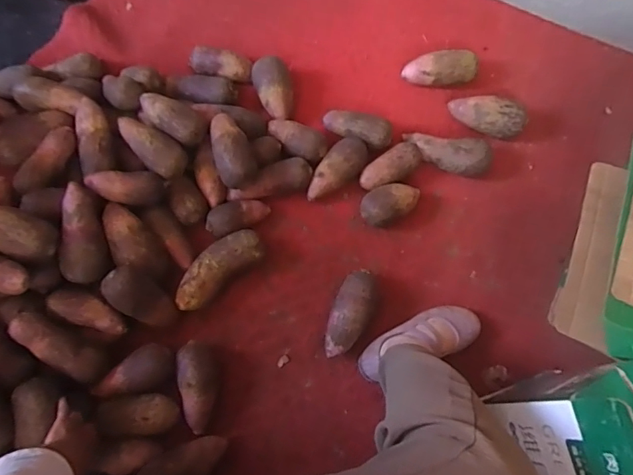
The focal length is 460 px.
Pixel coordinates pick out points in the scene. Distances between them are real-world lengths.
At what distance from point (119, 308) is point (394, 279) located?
0.514m

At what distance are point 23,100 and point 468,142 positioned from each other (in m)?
0.856

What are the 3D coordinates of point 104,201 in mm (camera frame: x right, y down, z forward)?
(-369, -62, 769)

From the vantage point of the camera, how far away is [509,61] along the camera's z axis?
1.126 meters

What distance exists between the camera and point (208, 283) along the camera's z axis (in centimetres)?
80.7

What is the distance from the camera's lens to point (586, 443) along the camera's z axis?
50.1 centimetres

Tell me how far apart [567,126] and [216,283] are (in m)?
0.864

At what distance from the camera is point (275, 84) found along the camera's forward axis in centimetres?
96.3

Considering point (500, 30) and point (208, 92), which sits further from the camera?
point (500, 30)

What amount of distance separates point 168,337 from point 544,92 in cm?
99.2

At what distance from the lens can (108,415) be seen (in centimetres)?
68.1

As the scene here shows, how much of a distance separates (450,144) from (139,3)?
792 millimetres

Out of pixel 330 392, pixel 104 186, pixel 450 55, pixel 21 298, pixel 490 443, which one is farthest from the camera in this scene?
pixel 450 55

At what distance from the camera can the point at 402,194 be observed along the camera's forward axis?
92.1 cm

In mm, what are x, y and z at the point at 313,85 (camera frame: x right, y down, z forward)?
(-8, -359, 1093)

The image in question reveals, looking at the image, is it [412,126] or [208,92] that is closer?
[208,92]

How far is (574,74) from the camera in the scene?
1.141 m

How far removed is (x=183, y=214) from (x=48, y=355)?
1.080 feet

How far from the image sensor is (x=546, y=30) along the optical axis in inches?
45.76

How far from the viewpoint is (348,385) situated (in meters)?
0.829

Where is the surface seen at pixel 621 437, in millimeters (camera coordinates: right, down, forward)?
(281, 185, 451)

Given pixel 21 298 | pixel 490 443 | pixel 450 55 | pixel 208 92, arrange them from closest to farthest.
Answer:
pixel 490 443
pixel 21 298
pixel 208 92
pixel 450 55
